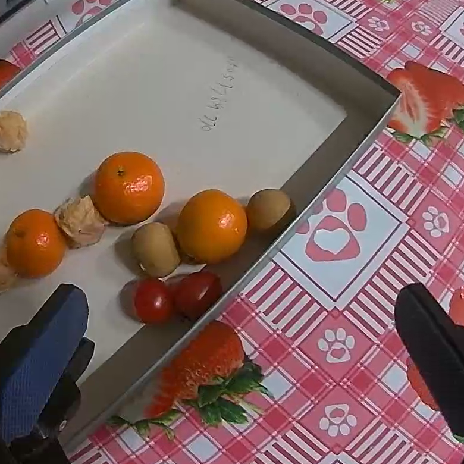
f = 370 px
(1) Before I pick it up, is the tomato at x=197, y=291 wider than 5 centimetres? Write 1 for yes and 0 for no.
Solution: 0
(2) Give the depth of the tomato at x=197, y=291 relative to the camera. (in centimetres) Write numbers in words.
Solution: Sixteen centimetres
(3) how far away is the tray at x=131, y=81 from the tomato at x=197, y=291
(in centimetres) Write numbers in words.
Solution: Sixteen centimetres
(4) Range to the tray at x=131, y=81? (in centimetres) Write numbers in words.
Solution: Twenty-five centimetres
